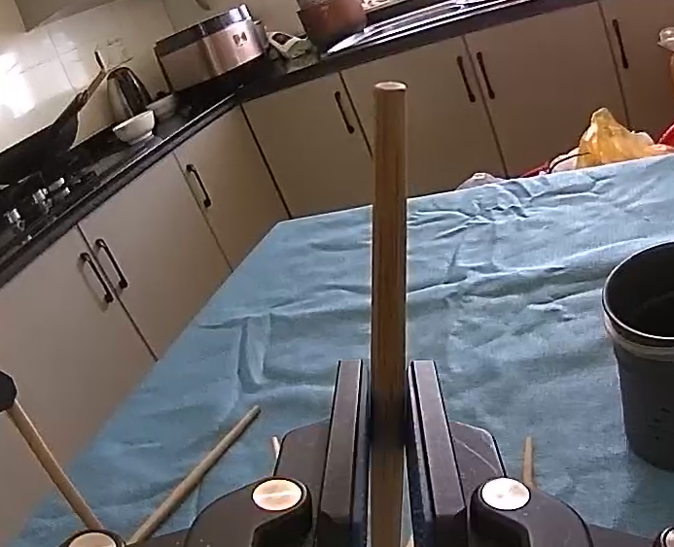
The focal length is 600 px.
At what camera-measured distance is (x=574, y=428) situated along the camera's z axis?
33.0 centimetres

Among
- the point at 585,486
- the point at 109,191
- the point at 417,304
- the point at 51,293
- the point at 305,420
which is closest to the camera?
the point at 585,486

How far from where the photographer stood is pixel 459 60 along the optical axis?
4.804 ft

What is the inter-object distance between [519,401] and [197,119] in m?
1.401

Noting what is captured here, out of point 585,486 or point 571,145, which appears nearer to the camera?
point 585,486

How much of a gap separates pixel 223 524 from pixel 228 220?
163.3 centimetres

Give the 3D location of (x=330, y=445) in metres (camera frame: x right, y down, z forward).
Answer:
(-0.001, 0.029, 0.097)

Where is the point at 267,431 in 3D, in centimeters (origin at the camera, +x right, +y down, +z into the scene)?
(-5.2, 11.9, 43.7)

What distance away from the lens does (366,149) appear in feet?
5.618

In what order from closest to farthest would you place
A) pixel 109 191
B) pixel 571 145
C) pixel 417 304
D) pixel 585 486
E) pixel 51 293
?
pixel 585 486 < pixel 417 304 < pixel 51 293 < pixel 109 191 < pixel 571 145

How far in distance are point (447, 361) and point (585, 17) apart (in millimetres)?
1210

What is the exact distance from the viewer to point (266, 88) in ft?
5.635

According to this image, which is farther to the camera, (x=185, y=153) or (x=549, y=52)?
(x=185, y=153)

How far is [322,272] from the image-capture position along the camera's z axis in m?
0.632

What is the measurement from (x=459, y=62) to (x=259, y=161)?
2.310 ft

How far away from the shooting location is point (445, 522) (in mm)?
79

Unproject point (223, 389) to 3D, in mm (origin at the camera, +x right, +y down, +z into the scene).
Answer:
(-99, 101, 506)

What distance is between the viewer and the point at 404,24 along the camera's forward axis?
1638mm

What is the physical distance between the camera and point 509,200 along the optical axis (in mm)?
604

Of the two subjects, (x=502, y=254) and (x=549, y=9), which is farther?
(x=549, y=9)

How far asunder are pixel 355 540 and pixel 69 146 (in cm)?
157.9

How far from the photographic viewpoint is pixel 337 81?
1.622 m

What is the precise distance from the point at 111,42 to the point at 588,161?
1829 mm
